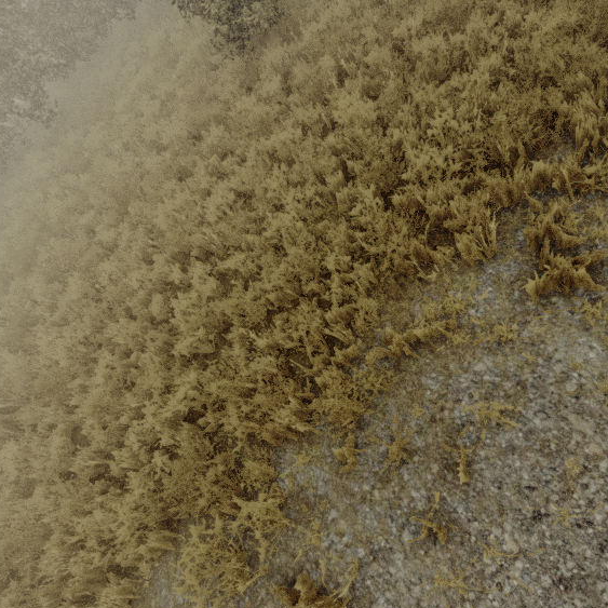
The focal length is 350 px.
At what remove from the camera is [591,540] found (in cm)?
251

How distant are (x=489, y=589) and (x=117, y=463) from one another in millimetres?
4615

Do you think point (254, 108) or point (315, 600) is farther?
point (254, 108)

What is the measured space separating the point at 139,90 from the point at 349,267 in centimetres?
955

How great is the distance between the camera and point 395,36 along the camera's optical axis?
573 centimetres

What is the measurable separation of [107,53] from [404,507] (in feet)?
56.9

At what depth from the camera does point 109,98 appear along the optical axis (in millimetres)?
10519

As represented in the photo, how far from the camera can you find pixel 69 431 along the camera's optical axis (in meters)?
5.93

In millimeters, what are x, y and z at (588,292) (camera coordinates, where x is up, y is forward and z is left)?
(115, 3114, -2641)

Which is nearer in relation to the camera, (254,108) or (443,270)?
(443,270)

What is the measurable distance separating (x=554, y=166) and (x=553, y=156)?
0.61 feet

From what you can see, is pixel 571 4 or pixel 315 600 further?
pixel 571 4

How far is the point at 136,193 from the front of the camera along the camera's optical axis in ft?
26.1

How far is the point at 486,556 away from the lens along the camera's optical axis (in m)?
2.75

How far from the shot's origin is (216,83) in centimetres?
857

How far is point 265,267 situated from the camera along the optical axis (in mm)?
5156

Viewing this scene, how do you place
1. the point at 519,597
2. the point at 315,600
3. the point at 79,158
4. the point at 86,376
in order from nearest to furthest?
the point at 519,597, the point at 315,600, the point at 86,376, the point at 79,158

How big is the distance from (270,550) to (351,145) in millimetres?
5275

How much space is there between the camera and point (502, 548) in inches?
107

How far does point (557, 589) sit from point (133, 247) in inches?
276

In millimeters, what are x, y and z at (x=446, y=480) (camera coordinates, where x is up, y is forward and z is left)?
(-1552, 3067, -1268)

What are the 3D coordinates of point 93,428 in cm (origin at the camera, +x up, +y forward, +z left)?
(-191, 554, 325)

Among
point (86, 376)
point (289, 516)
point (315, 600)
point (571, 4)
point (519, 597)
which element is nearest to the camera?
point (519, 597)
